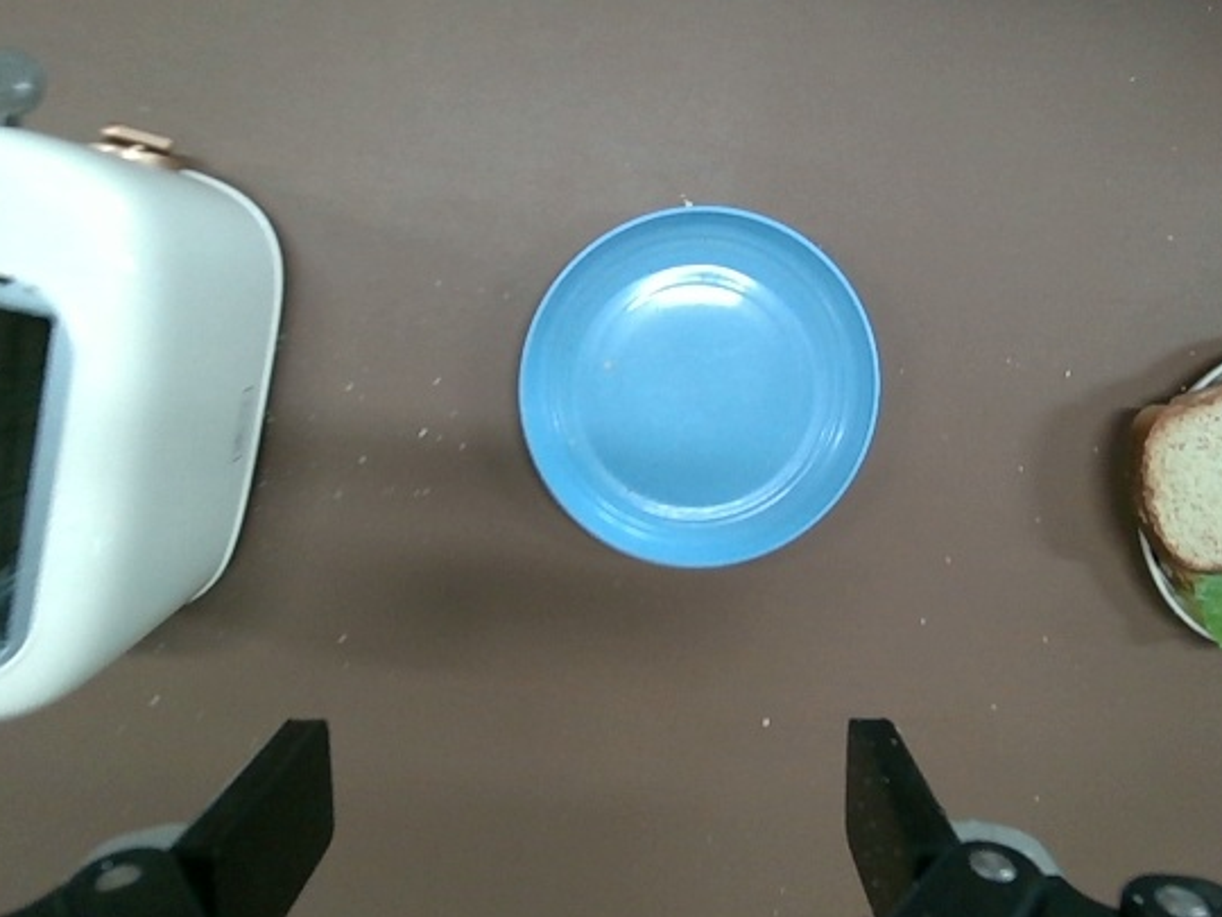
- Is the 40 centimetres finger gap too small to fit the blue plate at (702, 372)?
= No
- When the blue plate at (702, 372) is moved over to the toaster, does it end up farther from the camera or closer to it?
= closer
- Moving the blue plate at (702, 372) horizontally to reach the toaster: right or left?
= left
